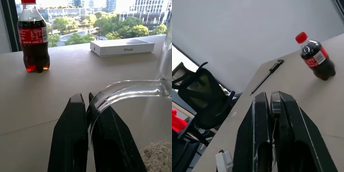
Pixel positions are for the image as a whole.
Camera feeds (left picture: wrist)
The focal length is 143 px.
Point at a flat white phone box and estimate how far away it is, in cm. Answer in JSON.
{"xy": [121, 46], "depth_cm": 46.7}
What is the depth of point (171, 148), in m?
0.129
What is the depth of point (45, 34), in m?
0.333
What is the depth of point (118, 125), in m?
0.067
